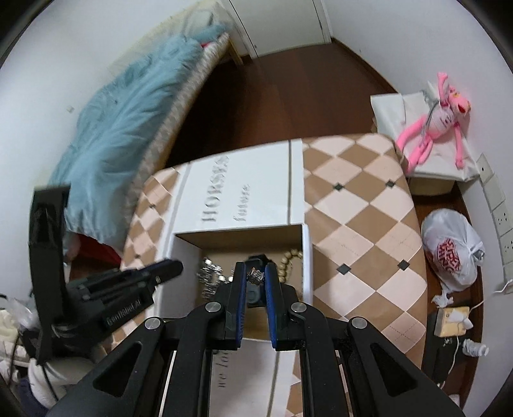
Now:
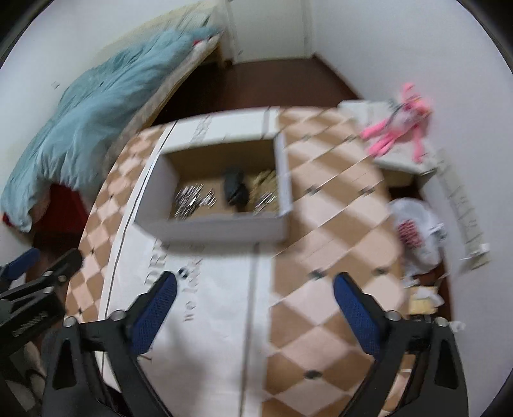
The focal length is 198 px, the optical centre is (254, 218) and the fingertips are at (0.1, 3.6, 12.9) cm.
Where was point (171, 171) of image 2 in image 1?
[189, 251]
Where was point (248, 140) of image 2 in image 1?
[271, 227]
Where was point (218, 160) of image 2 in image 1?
[238, 241]
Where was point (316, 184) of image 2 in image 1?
[346, 263]
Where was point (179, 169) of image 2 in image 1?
[198, 245]
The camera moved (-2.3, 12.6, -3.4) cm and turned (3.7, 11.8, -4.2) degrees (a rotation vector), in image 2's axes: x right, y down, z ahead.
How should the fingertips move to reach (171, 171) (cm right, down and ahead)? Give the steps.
Match in image 1: (189, 251)
Lens distortion: small
With the camera's turn undone = (189, 251) rotated by (-3.7, -11.8, 4.2) degrees = (135, 261)
Shift in y = 261 − 171 = 90 px
Pixels from centre = 261 − 218 = 43 px
Depth = (focal length × move down − pixels from centre × move ahead) / shift = (198 × 12.6 − 43 × (-3.4)) / 90 = (2494.8 − (-146.2)) / 90 = 2641 / 90 = 29.3 cm
Right of the camera ≈ -13.5 cm
Down from the camera ≈ -7.5 cm
Offset = (right, down, depth) − fingertips = (-13.5, -7.5, 29.3) − (0.1, 3.6, 12.9) = (-13.6, -11.1, 16.4) cm
Is that point where the fingertips would close? no
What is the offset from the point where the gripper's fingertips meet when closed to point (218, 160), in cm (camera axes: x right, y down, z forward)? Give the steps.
Match in image 1: (238, 241)
Lens distortion: small
With the camera's turn undone = (238, 241) rotated by (-3.7, -11.8, 4.2) degrees = (193, 252)
Shift in y = 252 − 160 = 92 px
Pixels from centre = 252 − 218 = 34 px
Depth = (focal length × move down − pixels from centre × move ahead) / shift = (198 × 12.6 − 34 × (-3.4)) / 92 = (2494.8 − (-115.6)) / 92 = 2610.4 / 92 = 28.4 cm
Right of the camera ≈ -5.5 cm
Down from the camera ≈ -8.7 cm
Offset = (right, down, depth) − fingertips = (-5.5, -8.7, 28.4) − (0.1, 3.6, 12.9) = (-5.6, -12.3, 15.5) cm
Is that point where the fingertips would close? no
